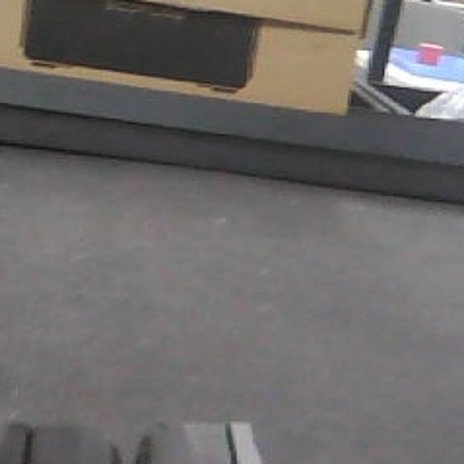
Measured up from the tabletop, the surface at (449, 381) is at 0.00 m.
